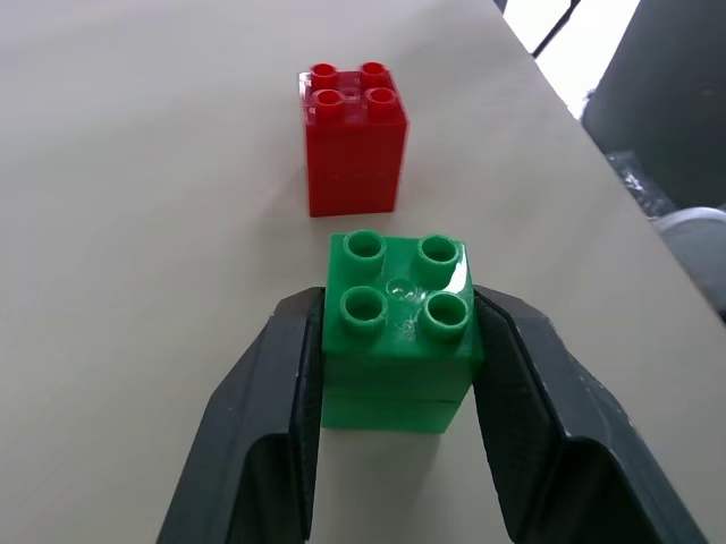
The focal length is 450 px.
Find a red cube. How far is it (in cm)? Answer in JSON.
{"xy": [354, 116], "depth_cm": 14.1}
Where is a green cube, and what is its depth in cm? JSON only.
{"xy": [402, 342], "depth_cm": 8.1}
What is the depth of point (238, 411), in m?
0.060
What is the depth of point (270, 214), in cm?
16.5
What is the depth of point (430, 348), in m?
0.080
